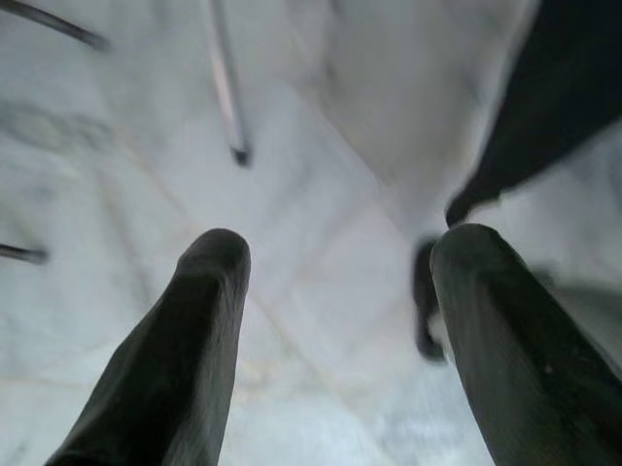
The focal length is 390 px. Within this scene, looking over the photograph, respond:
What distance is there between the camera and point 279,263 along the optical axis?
59.9 centimetres

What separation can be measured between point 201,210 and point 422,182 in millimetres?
339

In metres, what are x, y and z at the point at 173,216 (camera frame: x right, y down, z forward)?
(-0.216, -0.027, 0.616)

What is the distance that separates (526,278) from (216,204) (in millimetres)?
567

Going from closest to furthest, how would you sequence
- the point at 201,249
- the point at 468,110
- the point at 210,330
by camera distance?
the point at 210,330 → the point at 201,249 → the point at 468,110

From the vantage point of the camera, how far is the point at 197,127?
23.84 inches

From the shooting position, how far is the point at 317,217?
59.1cm

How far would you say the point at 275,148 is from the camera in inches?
23.48

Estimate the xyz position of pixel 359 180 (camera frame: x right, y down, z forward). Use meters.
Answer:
(0.073, -0.081, 0.584)

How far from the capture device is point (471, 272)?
0.08 m

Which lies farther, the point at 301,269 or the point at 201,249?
the point at 301,269

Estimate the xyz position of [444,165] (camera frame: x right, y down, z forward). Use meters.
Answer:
(0.196, -0.101, 0.569)

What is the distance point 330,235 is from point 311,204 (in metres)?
0.06

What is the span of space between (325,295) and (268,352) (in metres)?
0.13

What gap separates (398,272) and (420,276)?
0.03 meters

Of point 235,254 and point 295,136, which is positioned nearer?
point 235,254

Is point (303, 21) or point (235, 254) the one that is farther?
point (303, 21)

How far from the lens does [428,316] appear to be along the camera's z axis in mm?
569

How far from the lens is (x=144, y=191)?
2.040ft

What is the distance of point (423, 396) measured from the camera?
1.874 feet

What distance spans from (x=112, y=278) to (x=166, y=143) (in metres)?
0.24

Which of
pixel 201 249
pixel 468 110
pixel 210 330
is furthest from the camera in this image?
pixel 468 110

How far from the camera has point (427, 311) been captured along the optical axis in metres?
0.57
